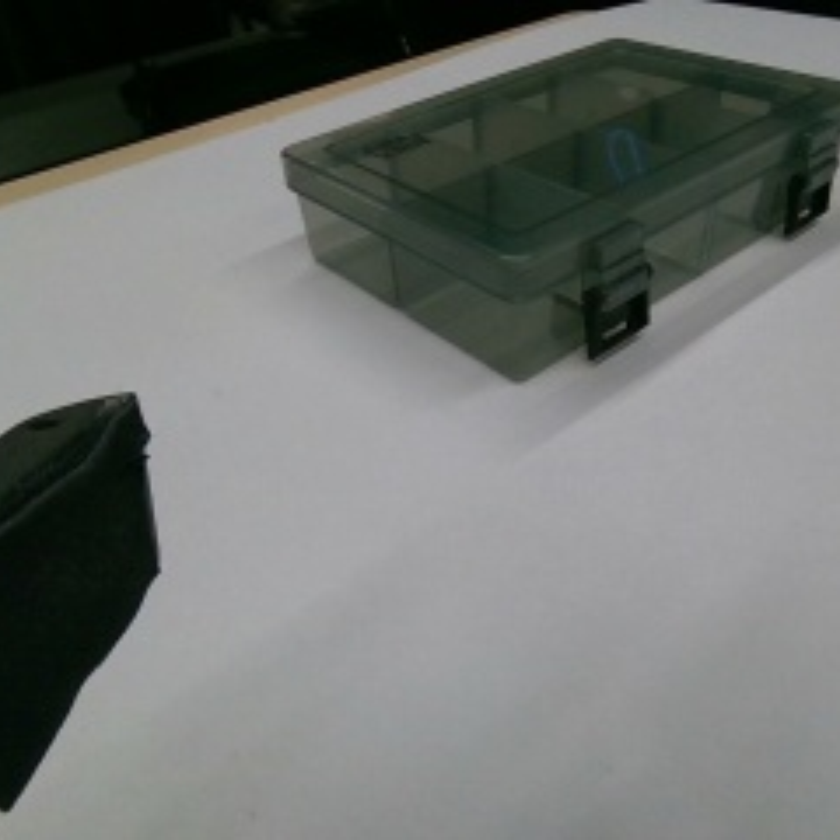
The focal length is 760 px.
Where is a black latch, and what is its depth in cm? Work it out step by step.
Location: (617, 271)
Edges: (616, 229), (616, 348)
Apparent size = 348 - 229 = 119 px
Physical size: about 3.9 cm
Distance from the camera = focal length * physical size / apparent size = 760 * 3.9 / 119 = 24.9 cm
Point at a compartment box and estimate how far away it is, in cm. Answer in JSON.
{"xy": [519, 204], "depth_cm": 26.2}
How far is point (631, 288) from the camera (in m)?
0.241
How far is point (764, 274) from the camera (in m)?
0.289
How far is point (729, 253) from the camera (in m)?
0.296
